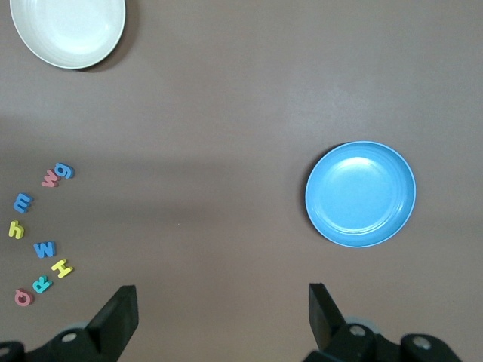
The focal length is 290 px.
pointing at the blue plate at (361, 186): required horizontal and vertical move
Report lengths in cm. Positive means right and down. 23.2, -0.8
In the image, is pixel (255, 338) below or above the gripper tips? below
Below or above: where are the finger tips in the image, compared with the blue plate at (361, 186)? below
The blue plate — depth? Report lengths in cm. 53.8
